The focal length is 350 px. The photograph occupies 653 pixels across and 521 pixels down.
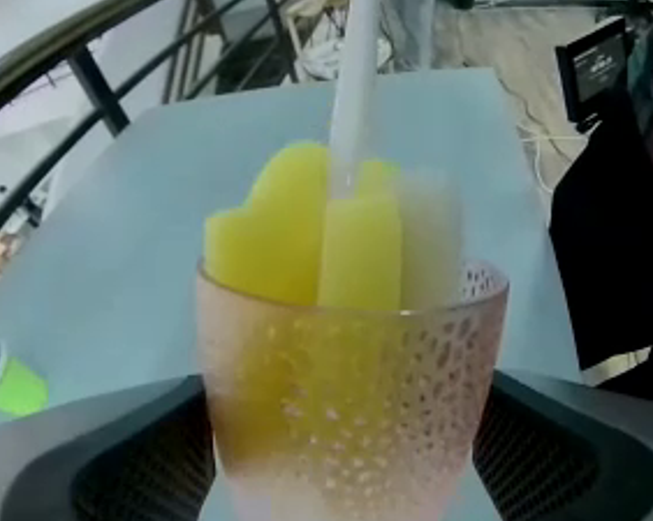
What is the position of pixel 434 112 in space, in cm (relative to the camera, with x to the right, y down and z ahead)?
(17.0, -23.0, 50.1)

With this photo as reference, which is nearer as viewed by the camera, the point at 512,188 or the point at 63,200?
the point at 512,188

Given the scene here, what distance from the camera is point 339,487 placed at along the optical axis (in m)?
0.064

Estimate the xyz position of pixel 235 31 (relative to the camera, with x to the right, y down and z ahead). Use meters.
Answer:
(-1.077, -2.565, 3.380)

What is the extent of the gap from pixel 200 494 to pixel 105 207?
606 mm

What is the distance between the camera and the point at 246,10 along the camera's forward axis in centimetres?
329.1

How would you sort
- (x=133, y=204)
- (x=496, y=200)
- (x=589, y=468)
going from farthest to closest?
(x=133, y=204)
(x=496, y=200)
(x=589, y=468)

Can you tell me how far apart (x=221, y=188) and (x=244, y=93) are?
318 millimetres

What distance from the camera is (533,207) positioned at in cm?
35.5

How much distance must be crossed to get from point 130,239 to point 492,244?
477 millimetres

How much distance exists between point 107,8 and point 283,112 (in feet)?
2.147

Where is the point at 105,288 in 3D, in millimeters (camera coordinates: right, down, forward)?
(-291, 44, 428)

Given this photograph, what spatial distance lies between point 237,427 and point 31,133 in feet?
17.790

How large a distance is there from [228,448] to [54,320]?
483 millimetres

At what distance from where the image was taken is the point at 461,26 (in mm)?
2569

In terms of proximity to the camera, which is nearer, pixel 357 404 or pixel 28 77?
pixel 357 404

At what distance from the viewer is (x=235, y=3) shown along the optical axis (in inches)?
54.14

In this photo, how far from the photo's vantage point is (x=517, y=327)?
28.5 centimetres

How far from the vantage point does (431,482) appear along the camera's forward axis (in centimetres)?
6.8

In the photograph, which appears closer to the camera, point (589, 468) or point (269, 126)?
point (589, 468)

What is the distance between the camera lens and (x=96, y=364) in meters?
0.358

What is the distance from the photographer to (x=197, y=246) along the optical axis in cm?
43.7

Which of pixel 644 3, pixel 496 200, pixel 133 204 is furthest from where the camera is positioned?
pixel 644 3
